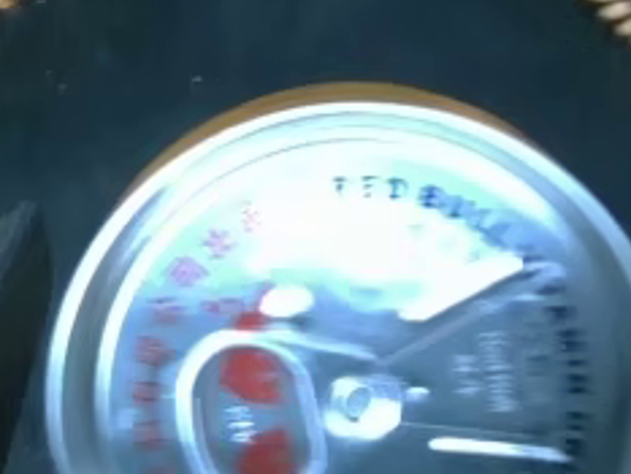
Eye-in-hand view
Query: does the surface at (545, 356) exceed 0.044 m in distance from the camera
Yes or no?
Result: yes
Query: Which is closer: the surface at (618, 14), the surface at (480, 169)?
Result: the surface at (480, 169)
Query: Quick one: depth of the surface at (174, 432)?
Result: 0.085 m
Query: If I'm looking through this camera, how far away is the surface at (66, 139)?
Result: 0.172 m
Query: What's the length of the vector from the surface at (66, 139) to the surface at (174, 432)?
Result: 0.101 m
